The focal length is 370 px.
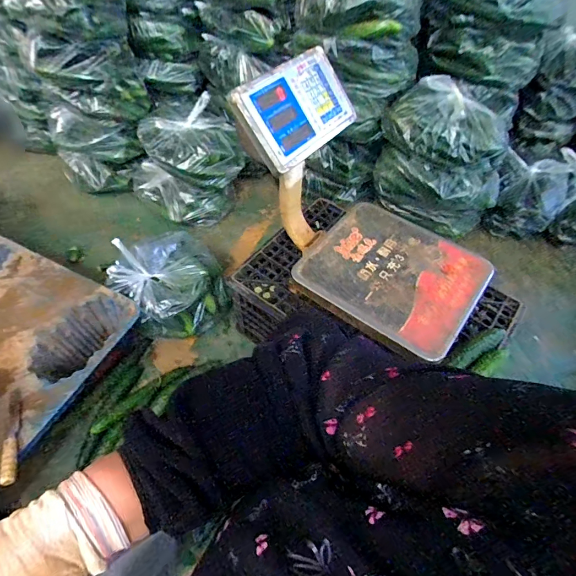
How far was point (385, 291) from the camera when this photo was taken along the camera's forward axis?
0.748 metres

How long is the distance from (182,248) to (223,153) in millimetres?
367

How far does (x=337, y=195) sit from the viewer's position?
4.334 ft

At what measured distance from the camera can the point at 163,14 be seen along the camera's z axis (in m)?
1.224

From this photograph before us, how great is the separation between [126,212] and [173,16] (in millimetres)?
679

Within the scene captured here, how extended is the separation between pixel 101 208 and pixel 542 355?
1.567 m

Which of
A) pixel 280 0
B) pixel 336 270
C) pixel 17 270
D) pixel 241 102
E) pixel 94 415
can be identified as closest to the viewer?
pixel 241 102

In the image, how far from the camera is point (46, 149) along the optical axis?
4.915 ft

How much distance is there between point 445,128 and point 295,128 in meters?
0.566

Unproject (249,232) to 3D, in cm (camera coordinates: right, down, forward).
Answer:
(-13.9, -20.3, 135.0)

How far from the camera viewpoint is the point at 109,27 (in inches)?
43.33

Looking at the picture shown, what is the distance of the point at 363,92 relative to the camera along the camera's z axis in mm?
1137

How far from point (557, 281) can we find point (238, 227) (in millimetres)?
1142

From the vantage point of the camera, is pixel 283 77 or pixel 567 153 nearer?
pixel 283 77

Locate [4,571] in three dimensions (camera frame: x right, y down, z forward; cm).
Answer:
(-15.0, 15.1, 19.8)

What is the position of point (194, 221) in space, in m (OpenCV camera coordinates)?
(-0.324, -0.231, 1.294)

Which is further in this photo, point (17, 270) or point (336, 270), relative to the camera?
point (17, 270)

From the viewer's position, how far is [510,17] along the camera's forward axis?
3.121 ft

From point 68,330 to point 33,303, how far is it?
13.3 centimetres

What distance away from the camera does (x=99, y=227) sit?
1424 mm

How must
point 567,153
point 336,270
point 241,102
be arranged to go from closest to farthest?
point 241,102 < point 336,270 < point 567,153

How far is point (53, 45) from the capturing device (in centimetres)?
111.2

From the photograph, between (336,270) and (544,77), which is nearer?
(336,270)
